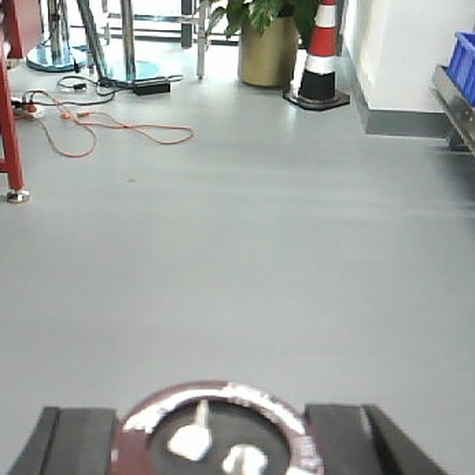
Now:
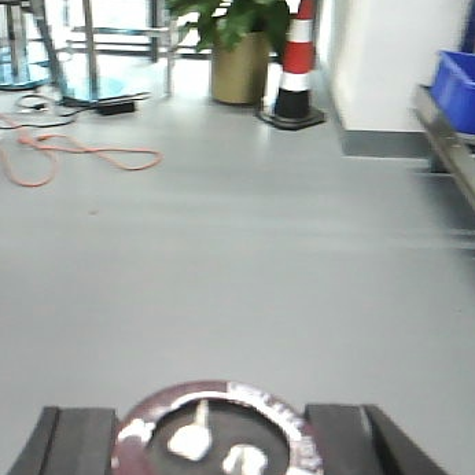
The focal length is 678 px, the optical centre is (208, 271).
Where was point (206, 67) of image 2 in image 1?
[235, 53]
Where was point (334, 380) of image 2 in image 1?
[351, 327]
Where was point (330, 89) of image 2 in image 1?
[354, 72]
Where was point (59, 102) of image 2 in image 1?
[98, 82]
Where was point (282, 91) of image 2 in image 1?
[307, 73]
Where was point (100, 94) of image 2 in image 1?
[137, 75]
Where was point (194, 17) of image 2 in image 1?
[225, 3]
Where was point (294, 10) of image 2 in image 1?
out of view
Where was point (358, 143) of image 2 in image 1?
[381, 122]
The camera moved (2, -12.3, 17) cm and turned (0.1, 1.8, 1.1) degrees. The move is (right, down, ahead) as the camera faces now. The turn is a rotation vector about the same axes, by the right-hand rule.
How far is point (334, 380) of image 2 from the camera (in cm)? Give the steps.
Same point in image 1: (351, 327)
Lens distortion: small
Corrected for the turn = (351, 327) rotated by (-0.1, -1.8, -1.1) degrees = (330, 325)
Shift in y = 325 - 380 = -55 px
Pixels from centre = 325 - 271 = 54 px
Depth = (focal length × move down - pixels from centre × move ahead) / shift = (678 × (-12.3) - 54 × 17) / (-55) = (-8339.4 - 918) / (-55) = -9257.4 / (-55) = 168.3 cm
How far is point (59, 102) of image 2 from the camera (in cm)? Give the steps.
Same point in image 1: (98, 82)
Lens distortion: small
Corrected for the turn = (98, 82) rotated by (-0.1, -1.8, -1.1) degrees = (72, 85)
Shift in y = 85 - 102 = -17 px
Pixels from centre = 85 - 271 = -186 px
Depth = (focal length × move down - pixels from centre × move ahead) / shift = (678 × (-12.3) - (-186) × 17) / (-17) = (-8339.4 - (-3162)) / (-17) = -5177.4 / (-17) = 304.6 cm
